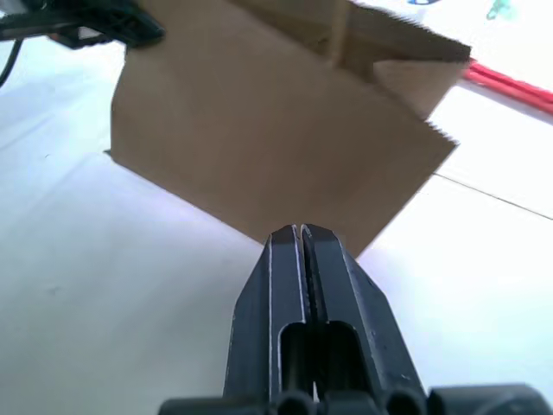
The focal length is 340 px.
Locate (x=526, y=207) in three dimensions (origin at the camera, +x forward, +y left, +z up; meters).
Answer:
(0.303, -0.228, -0.001)

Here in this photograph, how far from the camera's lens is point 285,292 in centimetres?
6.6

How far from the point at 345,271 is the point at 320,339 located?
15mm

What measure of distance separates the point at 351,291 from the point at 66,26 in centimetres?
22.7

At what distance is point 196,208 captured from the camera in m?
0.289

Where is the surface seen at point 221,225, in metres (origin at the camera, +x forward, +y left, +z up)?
(0.279, 0.041, -0.015)

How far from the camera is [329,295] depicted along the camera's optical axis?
0.212 ft

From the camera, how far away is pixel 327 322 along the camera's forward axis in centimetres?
6.1

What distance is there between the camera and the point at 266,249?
3.11 inches

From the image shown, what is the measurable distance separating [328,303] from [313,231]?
22 mm

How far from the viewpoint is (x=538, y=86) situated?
386mm

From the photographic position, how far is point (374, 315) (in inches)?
2.47

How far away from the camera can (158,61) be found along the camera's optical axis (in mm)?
204

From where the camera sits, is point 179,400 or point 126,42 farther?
point 126,42

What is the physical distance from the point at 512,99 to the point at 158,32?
1.398 ft

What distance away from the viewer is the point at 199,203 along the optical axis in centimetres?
25.4

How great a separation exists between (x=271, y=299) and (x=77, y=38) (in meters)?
0.233

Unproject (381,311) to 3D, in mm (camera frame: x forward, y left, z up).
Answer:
(64, -21, -20)
